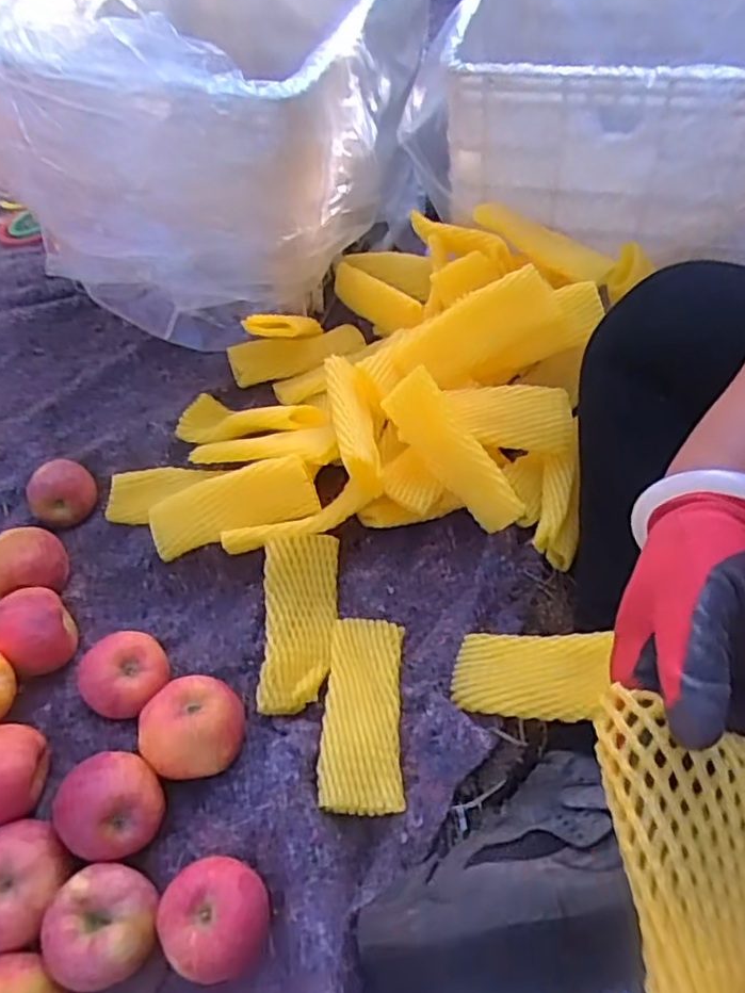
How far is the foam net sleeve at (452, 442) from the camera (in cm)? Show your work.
Endpoints: (398, 384), (508, 527)
Real span ≈ 15.5 cm
Span in the image = √((508 - 398)² + (527 - 384)²) = 180 px
Focal length ≈ 700 px
Depth = focal length · real span / span in the image = 700 · 15.5 / 180 = 60.3 cm
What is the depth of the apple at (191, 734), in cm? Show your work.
Endpoints: (137, 728), (244, 728)
Real span ≈ 8.4 cm
Span in the image = 244 - 137 = 107 px
Depth = focal length · real span / span in the image = 700 · 8.4 / 107 = 55.0 cm
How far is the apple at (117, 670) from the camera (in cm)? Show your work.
Endpoints: (76, 675), (170, 675)
Real span ≈ 7.7 cm
Span in the image = 170 - 76 = 94 px
Depth = focal length · real span / span in the image = 700 · 7.7 / 94 = 57.3 cm
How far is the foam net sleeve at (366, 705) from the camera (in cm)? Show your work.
Endpoints: (359, 619), (362, 816)
Real span ≈ 15.5 cm
Span in the image = √((362 - 359)² + (816 - 619)²) = 197 px
Depth = focal length · real span / span in the image = 700 · 15.5 / 197 = 55.1 cm
